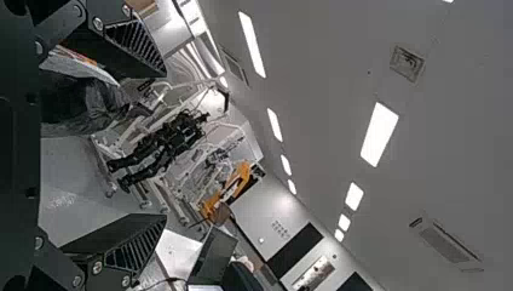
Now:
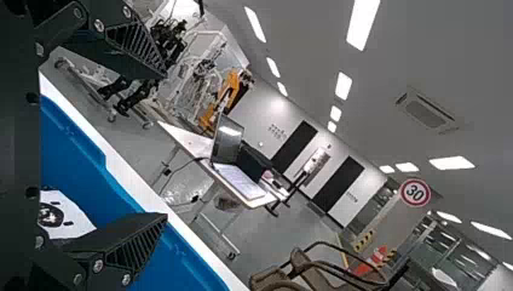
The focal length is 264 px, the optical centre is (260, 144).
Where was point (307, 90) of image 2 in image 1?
[317, 193]
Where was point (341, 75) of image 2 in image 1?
[353, 186]
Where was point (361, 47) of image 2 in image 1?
[374, 164]
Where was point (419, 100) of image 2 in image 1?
[436, 228]
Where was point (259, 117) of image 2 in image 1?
[264, 211]
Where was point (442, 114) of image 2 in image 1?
[463, 249]
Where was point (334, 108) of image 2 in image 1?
[343, 217]
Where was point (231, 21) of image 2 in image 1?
[254, 117]
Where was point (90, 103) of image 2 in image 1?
[94, 174]
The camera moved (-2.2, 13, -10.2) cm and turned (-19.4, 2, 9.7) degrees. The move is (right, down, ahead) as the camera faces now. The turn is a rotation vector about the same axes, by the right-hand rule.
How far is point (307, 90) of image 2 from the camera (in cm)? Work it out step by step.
In image 1: (317, 193)
Lens distortion: small
With the camera's turn undone = (317, 193) rotated by (19.4, -2, -9.7) degrees = (307, 94)
Shift in y = 94 - 90 = 4 px, too small to triangulate
Depth by eye ≈ 696.9 cm
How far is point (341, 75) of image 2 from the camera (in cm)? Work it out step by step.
In image 1: (353, 186)
Lens distortion: small
With the camera's turn undone = (353, 186) rotated by (19.4, -2, -9.7) degrees = (342, 80)
Shift in y = 80 - 75 = 5 px, too small to triangulate
Depth by eye ≈ 480.7 cm
